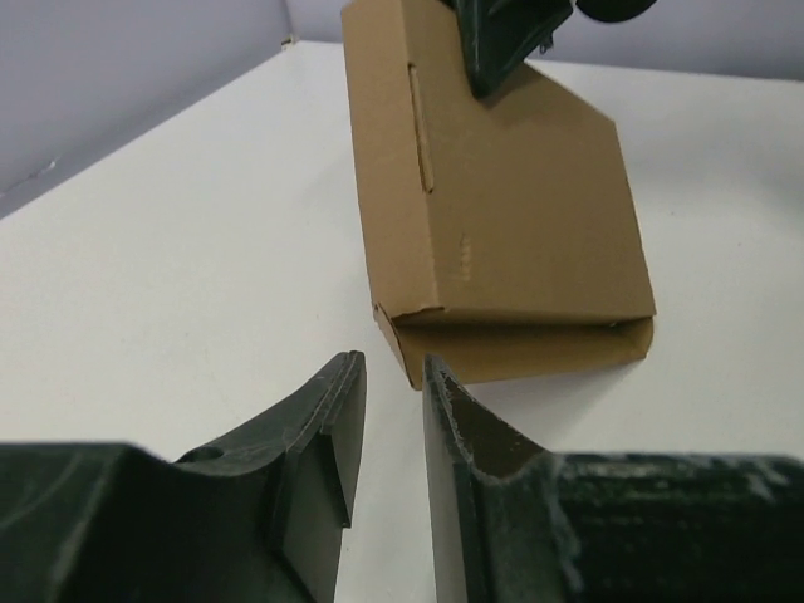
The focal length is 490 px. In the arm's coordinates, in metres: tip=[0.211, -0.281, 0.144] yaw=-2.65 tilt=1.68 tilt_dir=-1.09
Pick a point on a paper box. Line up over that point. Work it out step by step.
Paper box: at (506, 260)
Spot straight below the gripper: (429, 534)
Error right in the image ≈ 0.042 m
Error up in the image ≈ 0.060 m
Image right, in the arm's axes = (cos(yaw), sin(yaw)) = (cos(-2.65), sin(-2.65)) = (-0.882, -0.472)
Image up, in the arm's axes = (-sin(yaw), cos(yaw)) = (0.472, -0.882)
Move = error right · image right + error up · image up = 0.042 · (-0.882, -0.472) + 0.060 · (0.472, -0.882) = (-0.009, -0.073) m
Target = tip + move = (0.211, -0.281) + (-0.009, -0.073) = (0.202, -0.354) m
Length of the move = √((-0.009)² + (-0.073)²) = 0.074 m
Lined up before the move (within 0.02 m)? 0.074 ≥ 0.02, so no
